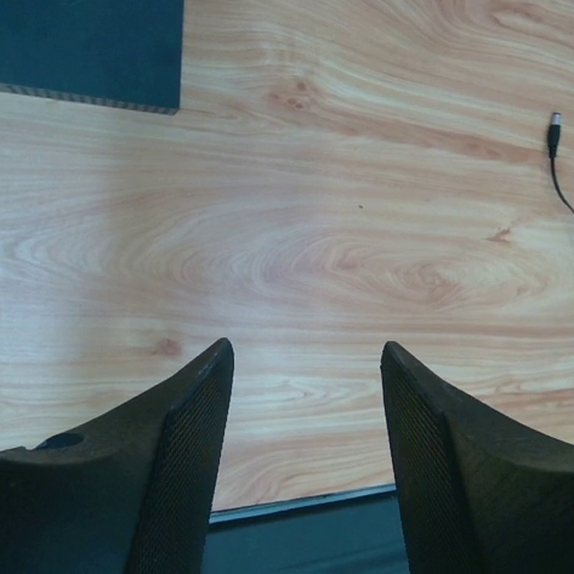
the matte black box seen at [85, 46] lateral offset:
10.4cm to the left
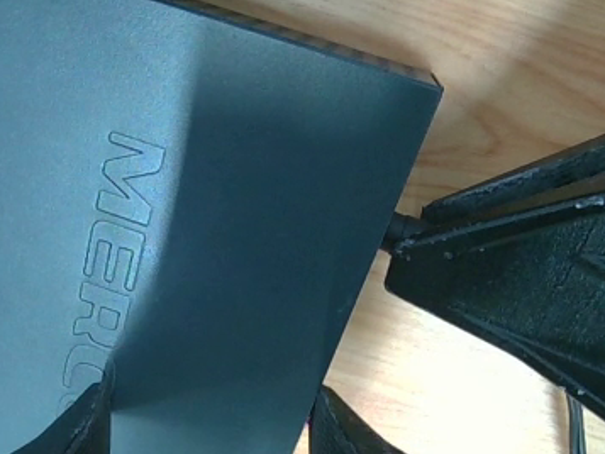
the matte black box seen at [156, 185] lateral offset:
1.1cm to the left
